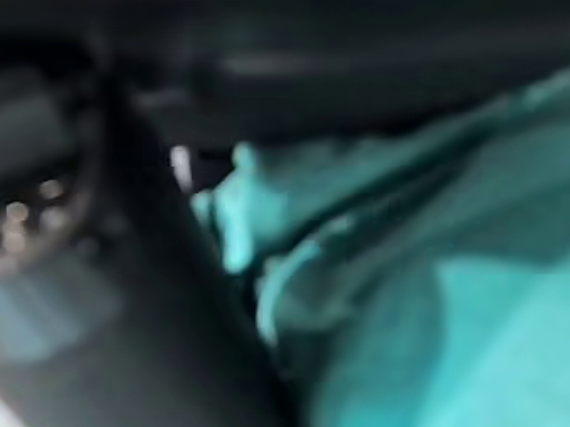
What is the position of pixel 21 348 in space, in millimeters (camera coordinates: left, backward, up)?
(31, -59, -16)

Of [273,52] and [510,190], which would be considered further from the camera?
[510,190]

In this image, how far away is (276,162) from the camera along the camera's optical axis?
100mm

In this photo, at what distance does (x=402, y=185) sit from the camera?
9.5 centimetres

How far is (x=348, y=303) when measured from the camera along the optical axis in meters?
0.087

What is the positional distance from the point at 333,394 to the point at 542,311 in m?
0.036

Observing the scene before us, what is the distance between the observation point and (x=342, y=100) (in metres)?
0.073

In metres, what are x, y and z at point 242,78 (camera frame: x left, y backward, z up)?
(0.005, -0.068, 0.017)

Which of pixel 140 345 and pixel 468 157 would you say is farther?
pixel 468 157

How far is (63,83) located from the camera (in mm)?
61

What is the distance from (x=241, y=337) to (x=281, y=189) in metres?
0.037

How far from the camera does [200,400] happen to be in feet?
0.229

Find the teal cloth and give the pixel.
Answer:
(547, 348)

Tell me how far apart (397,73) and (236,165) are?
61 mm

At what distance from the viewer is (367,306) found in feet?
0.280

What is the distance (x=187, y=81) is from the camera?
69mm

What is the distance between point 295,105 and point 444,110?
23mm
